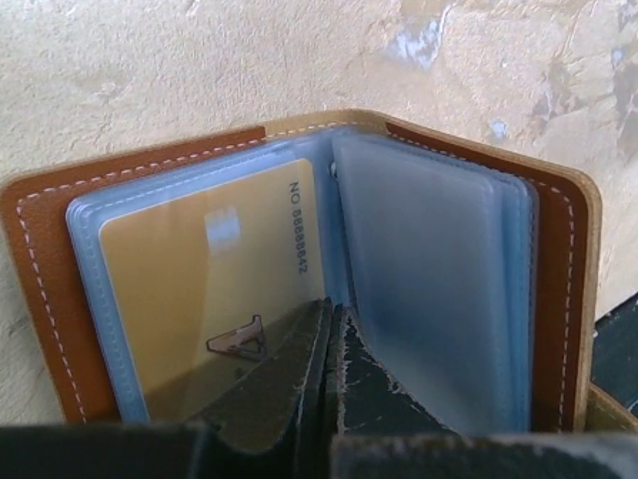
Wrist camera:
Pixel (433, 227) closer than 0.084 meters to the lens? no
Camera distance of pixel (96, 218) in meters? Maybe 0.107 meters.
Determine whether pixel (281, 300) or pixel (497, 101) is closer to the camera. Pixel (281, 300), it seems.
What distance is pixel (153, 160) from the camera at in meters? That's 0.119 meters.
